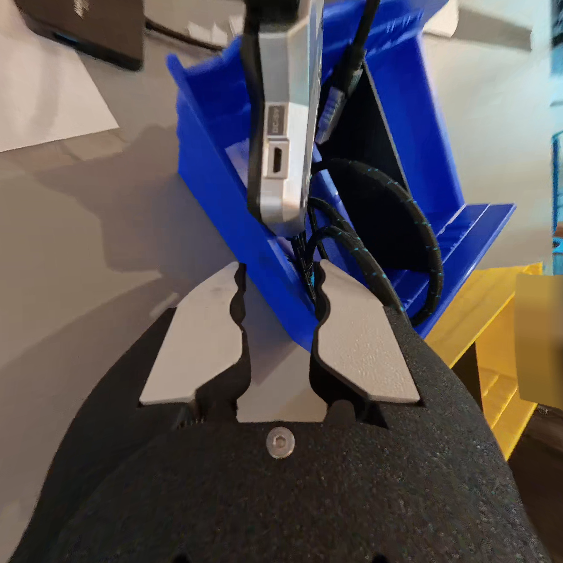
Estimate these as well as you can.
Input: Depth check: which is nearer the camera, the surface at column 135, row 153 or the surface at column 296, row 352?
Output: The surface at column 135, row 153.
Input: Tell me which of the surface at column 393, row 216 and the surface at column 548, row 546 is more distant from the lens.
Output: The surface at column 548, row 546.
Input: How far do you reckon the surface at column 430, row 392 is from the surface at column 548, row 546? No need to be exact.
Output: 40 cm.
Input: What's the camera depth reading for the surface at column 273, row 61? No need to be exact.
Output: 8 cm.
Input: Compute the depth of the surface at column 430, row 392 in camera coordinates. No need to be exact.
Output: 6 cm.
